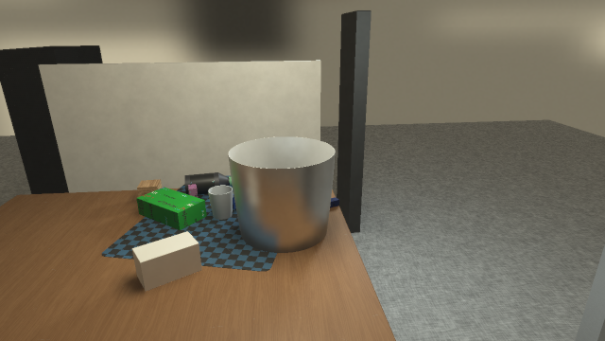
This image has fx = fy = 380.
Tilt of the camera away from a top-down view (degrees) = 70 degrees
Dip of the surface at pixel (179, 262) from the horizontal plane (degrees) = 90 degrees
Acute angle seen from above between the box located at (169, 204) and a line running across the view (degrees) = 33 degrees
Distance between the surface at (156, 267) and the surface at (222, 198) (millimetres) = 286 millimeters
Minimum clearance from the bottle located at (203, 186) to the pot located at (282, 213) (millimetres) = 177 millimeters
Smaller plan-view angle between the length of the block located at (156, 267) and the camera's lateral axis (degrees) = 36 degrees
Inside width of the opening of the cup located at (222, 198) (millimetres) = 59 millimeters
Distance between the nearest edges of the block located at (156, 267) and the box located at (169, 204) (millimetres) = 135 millimeters
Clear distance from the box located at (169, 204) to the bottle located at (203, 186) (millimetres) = 48 millimeters
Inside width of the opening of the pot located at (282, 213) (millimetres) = 246 millimeters
